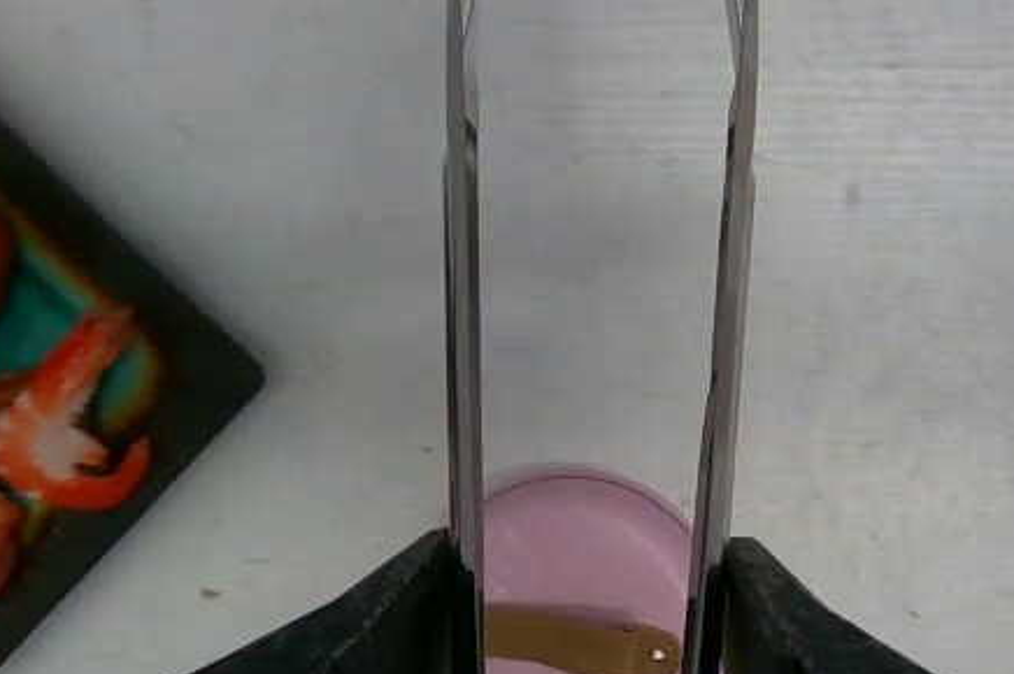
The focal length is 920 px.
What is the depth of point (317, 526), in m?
0.34
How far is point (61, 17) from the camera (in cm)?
29.9
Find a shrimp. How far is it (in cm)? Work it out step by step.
Position in the image: (50, 461)
Edges: (54, 349), (79, 510)
Span in pixels = √((79 − 54)² + (510 − 349)²) = 163 px
Actual span ≈ 5.6 cm
Depth = focal length × actual span / span in pixels = 920 × 5.6 / 163 = 31.6 cm
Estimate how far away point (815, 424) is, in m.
0.32
